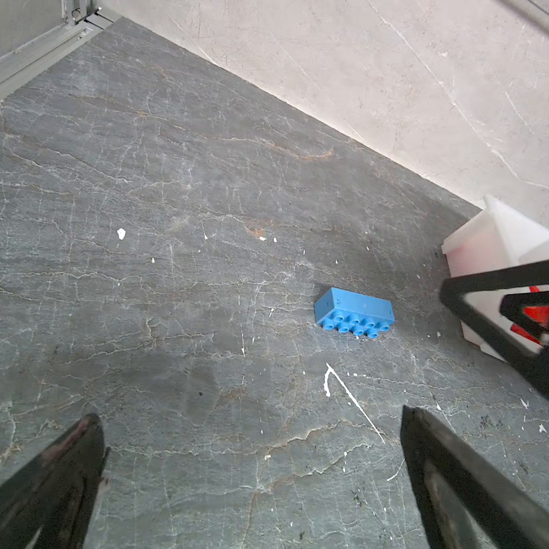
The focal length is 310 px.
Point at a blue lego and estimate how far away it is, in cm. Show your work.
Pixel: (357, 313)
Endpoints: (314, 305), (394, 321)
Size in the image = sqrt((394 - 314)^2 + (321 - 305)^2) = 82 px
Real size ≈ 7.2 cm
Depth = focal length * real size / size in the image = 310 * 7.2 / 82 = 27.2 cm
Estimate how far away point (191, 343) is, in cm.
22.9
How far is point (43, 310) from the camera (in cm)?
20.4
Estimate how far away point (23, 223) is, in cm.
22.8
